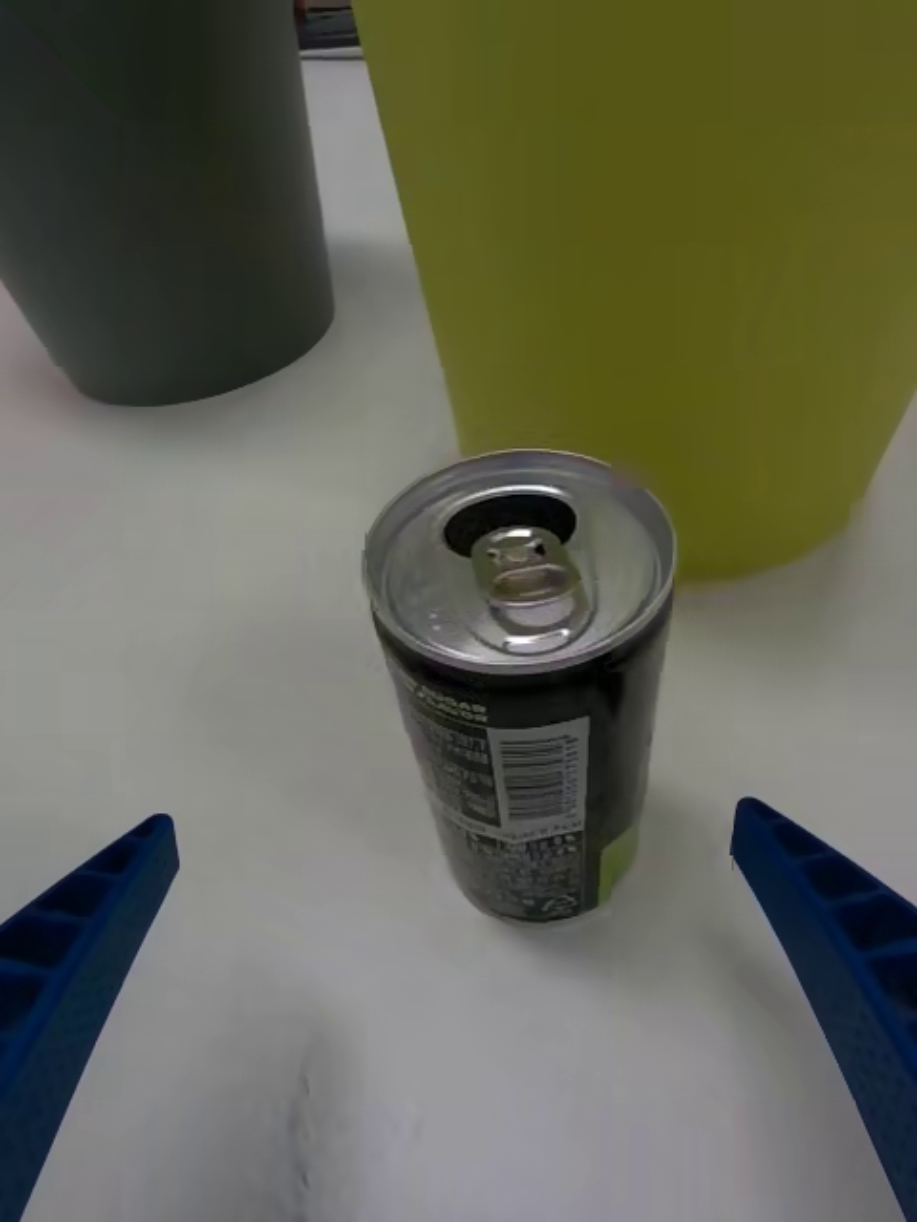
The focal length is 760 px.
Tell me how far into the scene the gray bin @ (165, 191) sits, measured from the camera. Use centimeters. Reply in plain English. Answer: The gray bin @ (165, 191) appears at a camera distance of 30.5 centimeters.
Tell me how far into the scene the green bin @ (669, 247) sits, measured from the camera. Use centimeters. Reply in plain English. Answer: The green bin @ (669, 247) appears at a camera distance of 16.9 centimeters.
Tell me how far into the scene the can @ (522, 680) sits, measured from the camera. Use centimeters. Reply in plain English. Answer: The can @ (522, 680) appears at a camera distance of 11.0 centimeters.
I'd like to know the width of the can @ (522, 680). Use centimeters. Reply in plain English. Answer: The real-world width of the can @ (522, 680) is close to 4.5 centimeters.
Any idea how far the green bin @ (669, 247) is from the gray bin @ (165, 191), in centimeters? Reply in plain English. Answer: Taking depth into account, the green bin @ (669, 247) and the gray bin @ (165, 191) are 23.3 centimeters apart.
